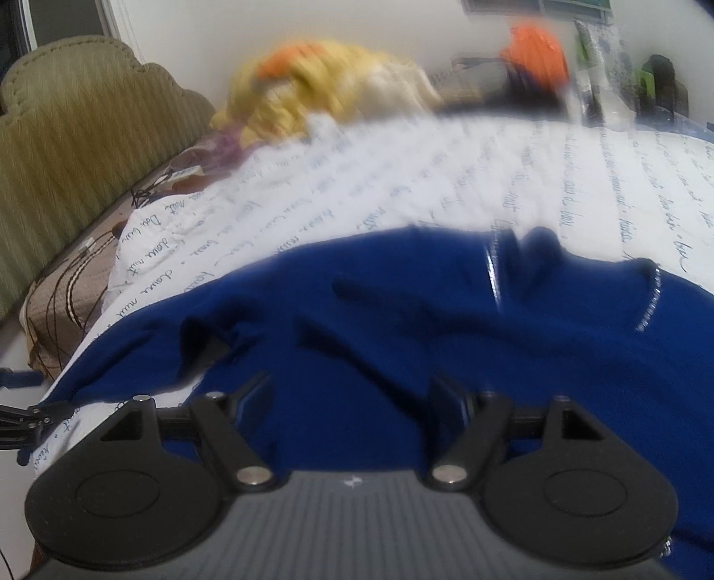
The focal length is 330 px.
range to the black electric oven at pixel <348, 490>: Can't see any black electric oven
